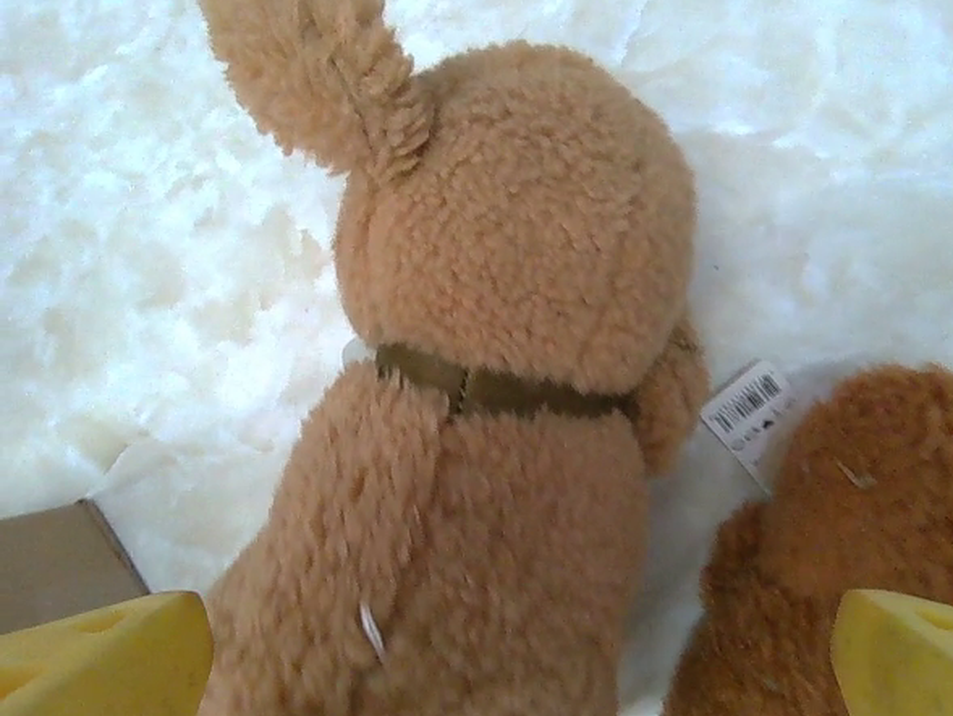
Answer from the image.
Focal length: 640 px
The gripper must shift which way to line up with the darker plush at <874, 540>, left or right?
right

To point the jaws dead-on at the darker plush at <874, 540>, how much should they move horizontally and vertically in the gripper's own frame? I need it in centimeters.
right by 9.0 centimeters / down by 3.3 centimeters

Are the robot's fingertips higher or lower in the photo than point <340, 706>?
higher

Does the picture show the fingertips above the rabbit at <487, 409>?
no

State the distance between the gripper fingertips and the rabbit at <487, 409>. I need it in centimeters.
7.6 centimeters

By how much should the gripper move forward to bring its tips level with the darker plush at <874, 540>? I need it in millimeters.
57 millimeters

